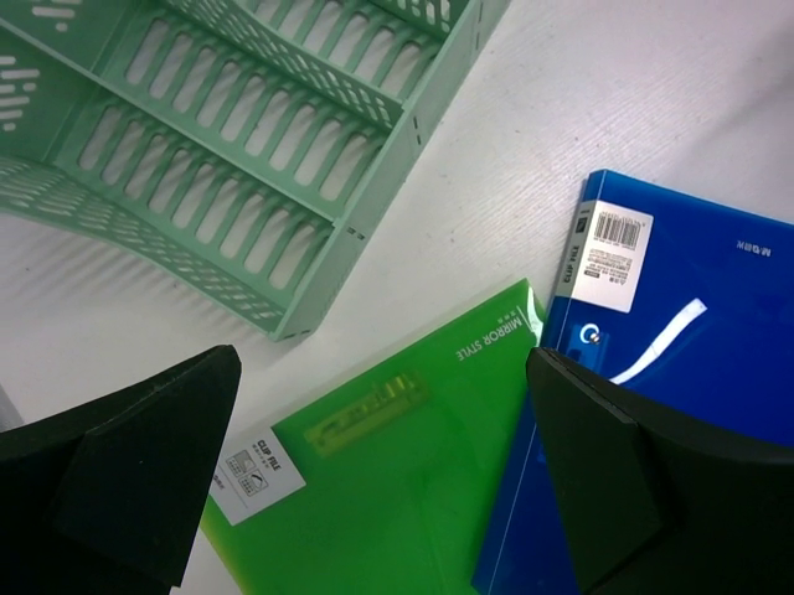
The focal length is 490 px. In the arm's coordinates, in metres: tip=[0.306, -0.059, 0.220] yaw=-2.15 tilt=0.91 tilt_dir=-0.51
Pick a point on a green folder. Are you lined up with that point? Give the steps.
Green folder: pixel (398, 453)
Spot straight below the gripper: (422, 331)
Gap right in the picture ≈ -0.018 m
Gap up in the picture ≈ -0.091 m
Picture right, in the arm's axes = (cos(yaw), sin(yaw)) = (cos(-2.15), sin(-2.15)) = (-0.547, -0.837)
Picture up, in the arm's axes = (-sin(yaw), cos(yaw)) = (0.837, -0.547)
Move = gap right * picture right + gap up * picture up = -0.018 * (-0.547, -0.837) + (-0.091) * (0.837, -0.547) = (-0.066, 0.065) m
Target = tip + move = (0.306, -0.059) + (-0.066, 0.065) = (0.240, 0.006) m
Distance to move = sqrt((-0.066)^2 + 0.065^2) = 0.093 m
Lined up (within 0.02 m)? 0.093 >= 0.02, so no
